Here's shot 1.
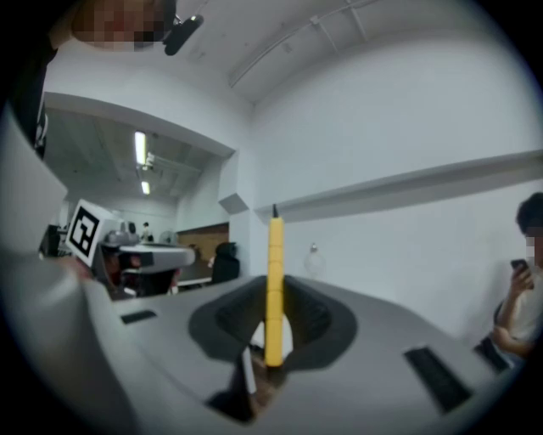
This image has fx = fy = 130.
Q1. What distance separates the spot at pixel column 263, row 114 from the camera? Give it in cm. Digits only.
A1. 132

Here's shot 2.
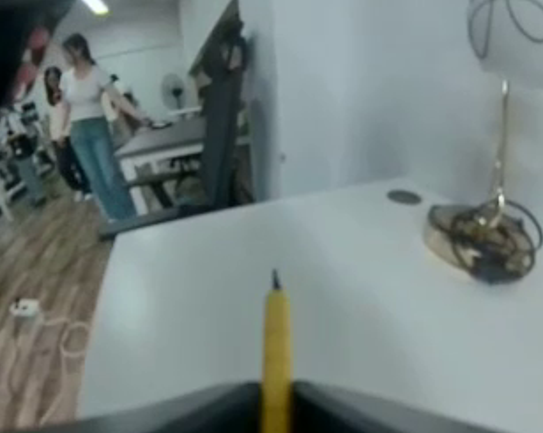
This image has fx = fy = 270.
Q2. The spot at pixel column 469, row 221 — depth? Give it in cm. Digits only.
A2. 32

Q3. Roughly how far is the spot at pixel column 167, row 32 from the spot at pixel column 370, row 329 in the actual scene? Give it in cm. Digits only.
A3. 666

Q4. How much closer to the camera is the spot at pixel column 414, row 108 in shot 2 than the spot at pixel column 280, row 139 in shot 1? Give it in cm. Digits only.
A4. 54

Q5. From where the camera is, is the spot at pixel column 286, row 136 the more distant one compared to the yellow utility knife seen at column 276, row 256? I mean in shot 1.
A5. Yes

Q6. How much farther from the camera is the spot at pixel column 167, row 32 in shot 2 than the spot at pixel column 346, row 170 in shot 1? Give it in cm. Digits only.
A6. 433

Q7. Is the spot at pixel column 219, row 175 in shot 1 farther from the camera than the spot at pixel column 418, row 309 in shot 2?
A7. Yes

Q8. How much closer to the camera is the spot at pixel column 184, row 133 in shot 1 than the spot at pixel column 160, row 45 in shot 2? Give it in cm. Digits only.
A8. 418

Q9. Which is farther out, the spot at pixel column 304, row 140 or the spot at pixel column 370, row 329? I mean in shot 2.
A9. spot at pixel column 304, row 140

